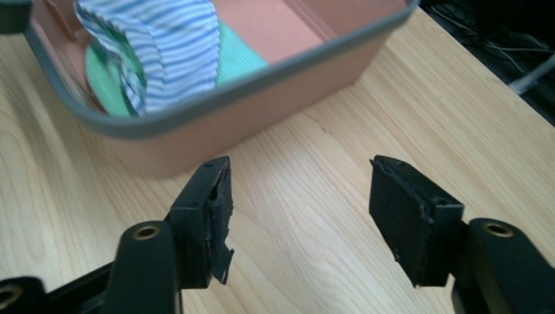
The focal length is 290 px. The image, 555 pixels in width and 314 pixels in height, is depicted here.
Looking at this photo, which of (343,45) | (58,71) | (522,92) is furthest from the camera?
(522,92)

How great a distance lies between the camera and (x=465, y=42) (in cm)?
150.5

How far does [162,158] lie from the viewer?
18.5 centimetres

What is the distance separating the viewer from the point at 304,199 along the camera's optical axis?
22.9cm

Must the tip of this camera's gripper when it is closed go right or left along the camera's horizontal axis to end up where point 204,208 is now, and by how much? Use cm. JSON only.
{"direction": "left", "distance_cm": 2.7}

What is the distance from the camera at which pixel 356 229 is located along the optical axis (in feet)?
0.738

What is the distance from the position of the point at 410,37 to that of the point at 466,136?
0.143m

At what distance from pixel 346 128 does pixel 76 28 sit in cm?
26.0

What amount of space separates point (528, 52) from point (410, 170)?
1.947 metres

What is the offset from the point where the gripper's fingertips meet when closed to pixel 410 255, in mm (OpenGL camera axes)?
(27, -20, 36)

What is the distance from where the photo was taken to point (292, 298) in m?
0.194

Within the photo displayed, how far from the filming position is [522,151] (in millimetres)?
296

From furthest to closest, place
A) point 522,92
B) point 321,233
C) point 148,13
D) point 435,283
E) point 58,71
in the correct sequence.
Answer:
point 522,92 → point 148,13 → point 321,233 → point 58,71 → point 435,283

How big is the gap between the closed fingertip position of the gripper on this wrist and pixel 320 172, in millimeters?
134

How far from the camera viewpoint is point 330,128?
0.266 metres

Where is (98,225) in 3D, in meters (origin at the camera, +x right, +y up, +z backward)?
(-0.122, -0.047, -0.194)

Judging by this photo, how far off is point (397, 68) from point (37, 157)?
347 mm

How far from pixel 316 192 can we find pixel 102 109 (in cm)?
18.7

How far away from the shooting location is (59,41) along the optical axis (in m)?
0.240

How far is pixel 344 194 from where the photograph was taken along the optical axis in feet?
0.780

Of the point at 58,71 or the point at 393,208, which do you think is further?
the point at 58,71

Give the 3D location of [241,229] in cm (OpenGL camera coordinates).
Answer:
(-2.6, -5.4, -20.9)

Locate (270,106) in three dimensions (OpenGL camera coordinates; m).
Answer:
(-0.005, 0.038, -0.216)

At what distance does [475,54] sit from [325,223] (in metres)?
1.713

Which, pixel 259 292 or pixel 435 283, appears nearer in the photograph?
pixel 435 283

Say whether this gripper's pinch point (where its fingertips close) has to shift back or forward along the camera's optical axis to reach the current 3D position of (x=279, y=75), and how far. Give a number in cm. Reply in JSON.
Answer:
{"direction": "forward", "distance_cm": 6.1}
